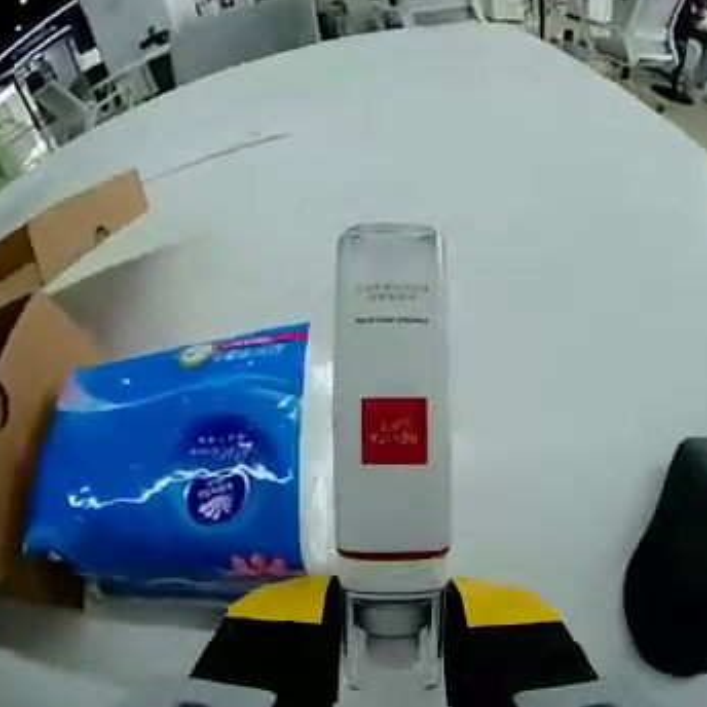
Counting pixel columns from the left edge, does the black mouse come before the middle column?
no
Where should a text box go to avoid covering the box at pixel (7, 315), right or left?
right
